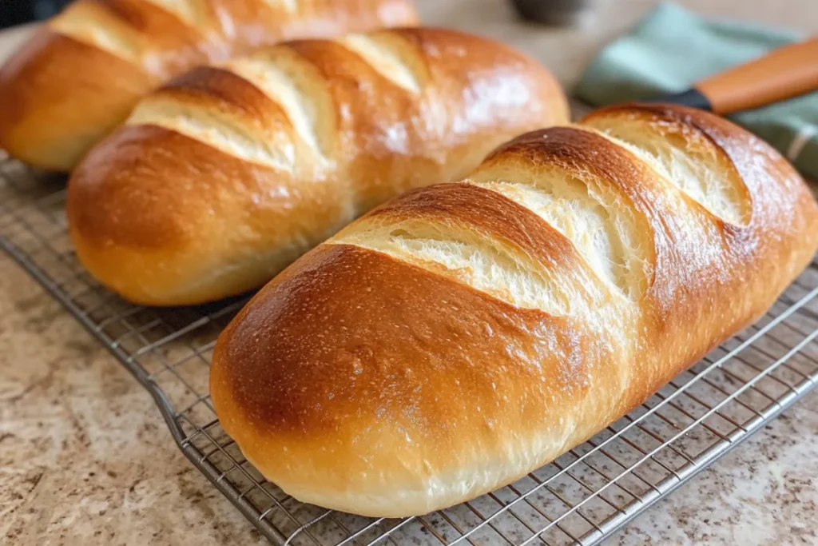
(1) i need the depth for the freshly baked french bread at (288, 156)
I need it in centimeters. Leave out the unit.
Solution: 61.9
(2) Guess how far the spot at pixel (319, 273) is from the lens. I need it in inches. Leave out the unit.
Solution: 20.3
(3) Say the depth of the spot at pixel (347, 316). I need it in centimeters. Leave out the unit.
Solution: 49.7
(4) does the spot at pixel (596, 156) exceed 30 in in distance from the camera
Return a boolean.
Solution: False
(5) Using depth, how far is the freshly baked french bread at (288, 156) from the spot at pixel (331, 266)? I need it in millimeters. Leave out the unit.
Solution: 118
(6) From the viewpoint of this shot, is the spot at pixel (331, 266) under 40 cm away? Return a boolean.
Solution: False
